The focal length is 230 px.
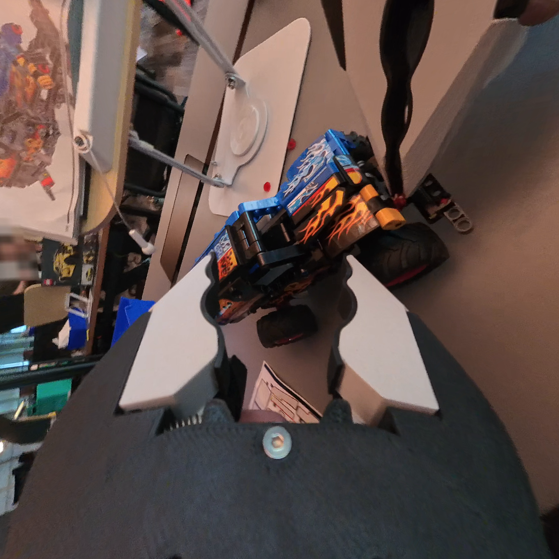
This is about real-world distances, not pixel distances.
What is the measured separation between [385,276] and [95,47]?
0.839 ft

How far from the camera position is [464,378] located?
6.6 cm

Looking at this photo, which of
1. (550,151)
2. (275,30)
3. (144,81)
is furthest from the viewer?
(144,81)

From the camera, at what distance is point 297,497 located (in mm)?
42

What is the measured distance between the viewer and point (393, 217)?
0.117 metres

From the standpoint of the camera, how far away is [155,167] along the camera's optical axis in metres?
1.261

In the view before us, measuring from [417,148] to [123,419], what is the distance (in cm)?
14.2

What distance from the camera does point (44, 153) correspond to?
0.186 m

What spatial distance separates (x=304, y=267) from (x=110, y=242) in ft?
6.000

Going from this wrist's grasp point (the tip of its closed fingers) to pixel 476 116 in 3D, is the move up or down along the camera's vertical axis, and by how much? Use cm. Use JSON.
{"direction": "up", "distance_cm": 9.0}

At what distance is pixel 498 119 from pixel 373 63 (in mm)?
105

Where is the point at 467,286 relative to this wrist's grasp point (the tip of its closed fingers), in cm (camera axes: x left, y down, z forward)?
(-12.2, 2.0, 0.1)

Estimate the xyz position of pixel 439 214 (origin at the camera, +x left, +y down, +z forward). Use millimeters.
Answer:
(-91, -37, 134)

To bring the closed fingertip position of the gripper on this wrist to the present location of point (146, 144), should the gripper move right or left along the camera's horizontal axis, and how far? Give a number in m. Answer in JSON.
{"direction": "left", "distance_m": 0.130}

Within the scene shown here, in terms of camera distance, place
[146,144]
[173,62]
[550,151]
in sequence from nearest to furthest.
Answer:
[550,151] < [146,144] < [173,62]

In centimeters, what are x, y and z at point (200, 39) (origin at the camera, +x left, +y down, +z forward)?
(9.0, -27.3, 26.7)

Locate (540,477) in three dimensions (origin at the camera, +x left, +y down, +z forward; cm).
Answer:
(-14.1, 10.7, 12.7)

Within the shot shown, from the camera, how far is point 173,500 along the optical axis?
42mm

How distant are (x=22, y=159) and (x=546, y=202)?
14.23 inches

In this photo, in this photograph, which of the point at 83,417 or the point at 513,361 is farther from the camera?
the point at 513,361

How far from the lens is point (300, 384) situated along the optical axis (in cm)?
24.7

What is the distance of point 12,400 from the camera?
151.73 inches

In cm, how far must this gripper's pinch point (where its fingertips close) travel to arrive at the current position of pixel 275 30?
33.1

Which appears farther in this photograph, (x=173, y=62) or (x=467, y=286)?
(x=173, y=62)

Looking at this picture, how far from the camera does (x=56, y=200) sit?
193 mm

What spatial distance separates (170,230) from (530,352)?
572mm

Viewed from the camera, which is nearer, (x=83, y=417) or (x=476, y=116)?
(x=83, y=417)
